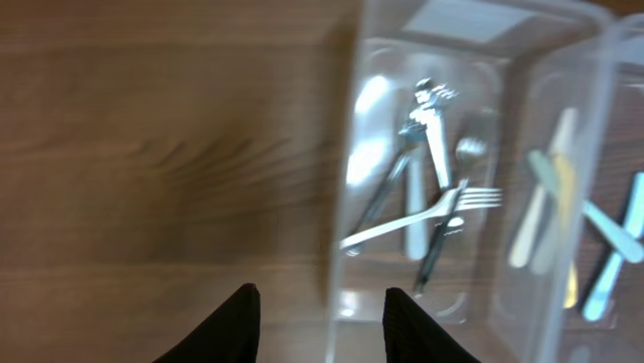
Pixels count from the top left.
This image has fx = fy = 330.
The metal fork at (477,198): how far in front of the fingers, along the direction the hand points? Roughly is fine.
24 cm.

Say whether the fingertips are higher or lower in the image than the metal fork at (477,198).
Lower.

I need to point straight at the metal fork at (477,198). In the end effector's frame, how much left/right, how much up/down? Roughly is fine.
17 cm to the right; 10 cm down.

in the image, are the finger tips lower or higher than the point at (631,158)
Lower.

